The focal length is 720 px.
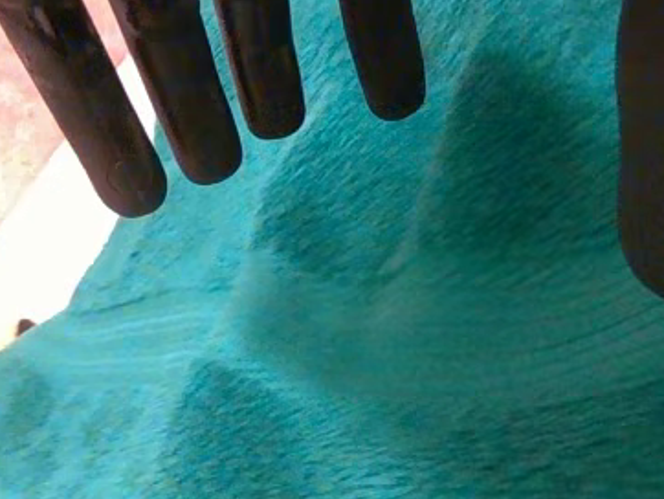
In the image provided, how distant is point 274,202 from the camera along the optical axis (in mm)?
229

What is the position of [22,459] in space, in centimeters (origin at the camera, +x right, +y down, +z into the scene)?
(-11.8, 8.1, 27.8)

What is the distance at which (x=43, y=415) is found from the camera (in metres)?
0.293

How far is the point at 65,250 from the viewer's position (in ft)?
1.492

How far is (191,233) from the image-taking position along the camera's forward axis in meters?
0.303

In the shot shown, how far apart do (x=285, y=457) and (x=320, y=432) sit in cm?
1.1

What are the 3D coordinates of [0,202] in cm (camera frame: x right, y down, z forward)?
(-31.0, -4.4, 68.4)

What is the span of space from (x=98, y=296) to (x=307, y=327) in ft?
0.576

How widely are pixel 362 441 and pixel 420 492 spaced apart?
2.1 cm

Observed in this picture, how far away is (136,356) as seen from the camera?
28.0cm

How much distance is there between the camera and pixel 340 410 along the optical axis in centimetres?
17.0

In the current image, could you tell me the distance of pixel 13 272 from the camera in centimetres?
52.6

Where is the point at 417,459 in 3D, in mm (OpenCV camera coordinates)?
(18, 44, 148)

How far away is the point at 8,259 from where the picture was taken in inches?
22.40

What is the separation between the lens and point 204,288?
0.882ft

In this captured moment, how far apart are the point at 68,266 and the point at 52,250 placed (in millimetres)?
61

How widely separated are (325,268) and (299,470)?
0.059m
